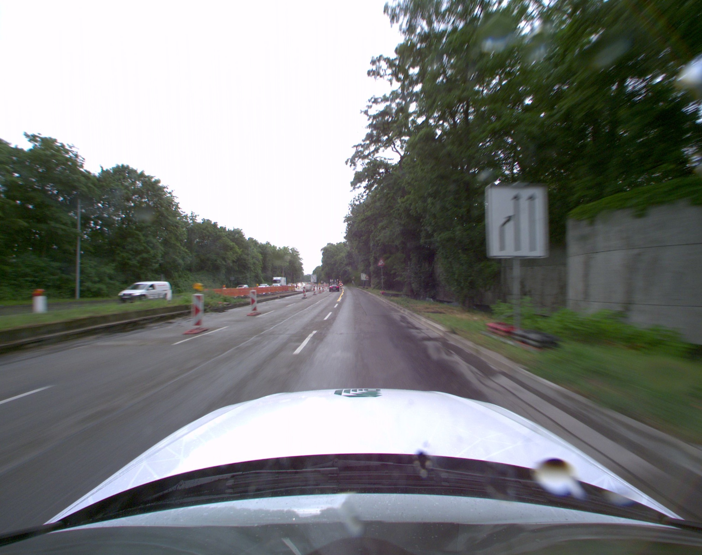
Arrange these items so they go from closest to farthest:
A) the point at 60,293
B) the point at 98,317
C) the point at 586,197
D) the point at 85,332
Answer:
the point at 85,332
the point at 98,317
the point at 586,197
the point at 60,293

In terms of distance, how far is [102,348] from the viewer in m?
7.19

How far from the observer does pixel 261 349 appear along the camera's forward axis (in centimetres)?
668

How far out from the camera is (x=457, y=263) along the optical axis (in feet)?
46.5

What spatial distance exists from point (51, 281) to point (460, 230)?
1379 inches

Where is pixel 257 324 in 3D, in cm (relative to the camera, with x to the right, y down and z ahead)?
(-362, 182, 1100)

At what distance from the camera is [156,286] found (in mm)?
26158

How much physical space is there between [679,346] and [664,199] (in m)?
3.72

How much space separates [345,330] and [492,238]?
5035 mm

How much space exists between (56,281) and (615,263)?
40413mm

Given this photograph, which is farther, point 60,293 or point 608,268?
point 60,293

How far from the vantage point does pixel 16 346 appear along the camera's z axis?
745cm

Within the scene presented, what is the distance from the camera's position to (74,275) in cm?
2831

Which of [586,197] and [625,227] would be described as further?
[586,197]

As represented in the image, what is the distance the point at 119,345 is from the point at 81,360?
1.43 meters

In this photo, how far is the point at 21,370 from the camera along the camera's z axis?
5.40 meters

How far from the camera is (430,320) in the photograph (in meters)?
9.96

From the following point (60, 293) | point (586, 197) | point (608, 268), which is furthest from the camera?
point (60, 293)

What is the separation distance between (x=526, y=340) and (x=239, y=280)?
6324 cm

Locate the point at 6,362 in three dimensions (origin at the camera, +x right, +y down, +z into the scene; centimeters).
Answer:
(-782, 191, 648)

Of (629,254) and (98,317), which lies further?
(98,317)

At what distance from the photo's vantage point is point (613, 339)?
232 inches

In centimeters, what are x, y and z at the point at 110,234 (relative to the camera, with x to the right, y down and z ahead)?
(-3061, -541, 3642)
